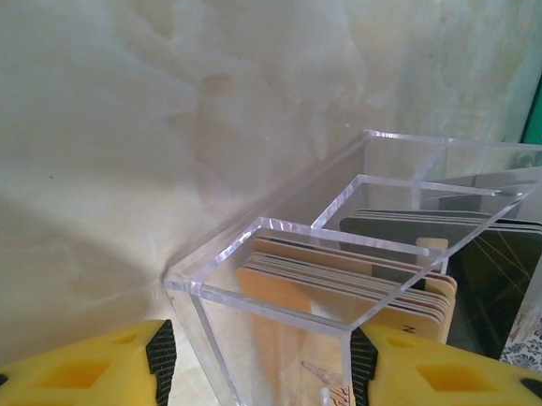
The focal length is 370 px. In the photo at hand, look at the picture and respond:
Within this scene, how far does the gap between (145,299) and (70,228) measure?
0.098 feet

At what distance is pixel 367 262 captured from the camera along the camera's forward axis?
0.095m

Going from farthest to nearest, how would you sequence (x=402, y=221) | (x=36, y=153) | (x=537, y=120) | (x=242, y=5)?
(x=537, y=120), (x=402, y=221), (x=242, y=5), (x=36, y=153)

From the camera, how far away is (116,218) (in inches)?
3.22

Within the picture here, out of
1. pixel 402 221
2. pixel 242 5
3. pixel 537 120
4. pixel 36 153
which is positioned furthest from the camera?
pixel 537 120

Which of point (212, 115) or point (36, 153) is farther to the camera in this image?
point (212, 115)

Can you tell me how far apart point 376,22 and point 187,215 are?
0.092 m

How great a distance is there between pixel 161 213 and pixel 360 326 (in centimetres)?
5.5

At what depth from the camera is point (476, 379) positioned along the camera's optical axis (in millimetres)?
66

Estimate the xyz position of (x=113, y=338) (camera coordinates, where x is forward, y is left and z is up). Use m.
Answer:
(0.078, 0.034, -0.029)

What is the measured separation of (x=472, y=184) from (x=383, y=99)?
0.048 metres

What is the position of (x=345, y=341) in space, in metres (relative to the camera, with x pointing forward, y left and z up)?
(0.084, -0.017, -0.031)

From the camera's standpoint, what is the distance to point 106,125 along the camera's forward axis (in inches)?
2.89

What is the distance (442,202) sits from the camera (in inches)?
4.60

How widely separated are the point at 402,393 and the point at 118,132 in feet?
0.239

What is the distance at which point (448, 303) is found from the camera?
0.088 metres

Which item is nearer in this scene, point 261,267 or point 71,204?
point 71,204

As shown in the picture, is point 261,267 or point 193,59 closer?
point 193,59

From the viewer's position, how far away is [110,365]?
0.067 metres

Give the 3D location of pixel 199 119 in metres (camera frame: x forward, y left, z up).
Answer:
(0.089, 0.017, 0.020)

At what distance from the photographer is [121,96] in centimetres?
7.3

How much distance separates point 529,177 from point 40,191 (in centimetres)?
13.0

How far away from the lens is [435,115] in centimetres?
18.7
